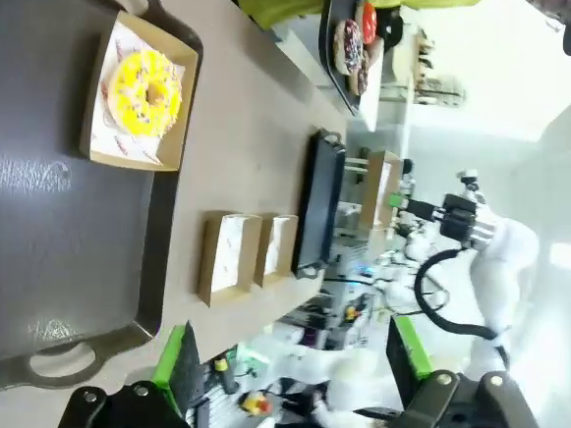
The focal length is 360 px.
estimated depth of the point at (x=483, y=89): 421.9 cm
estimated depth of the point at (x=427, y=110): 446.6 cm
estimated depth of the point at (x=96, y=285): 34.4 cm
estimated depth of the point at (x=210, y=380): 86.7 cm
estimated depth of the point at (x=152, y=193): 40.7 cm
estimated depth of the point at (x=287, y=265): 80.5 cm
